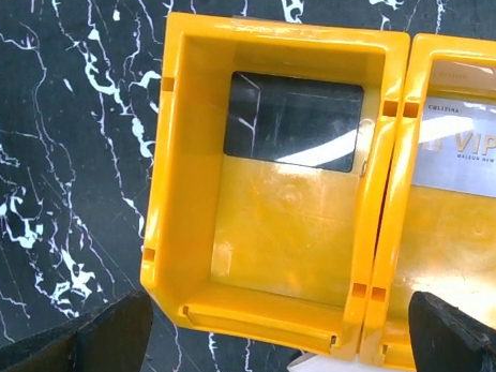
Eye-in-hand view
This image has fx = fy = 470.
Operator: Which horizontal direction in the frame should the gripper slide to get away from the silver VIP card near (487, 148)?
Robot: left
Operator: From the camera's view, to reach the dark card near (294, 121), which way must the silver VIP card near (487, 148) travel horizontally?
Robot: left
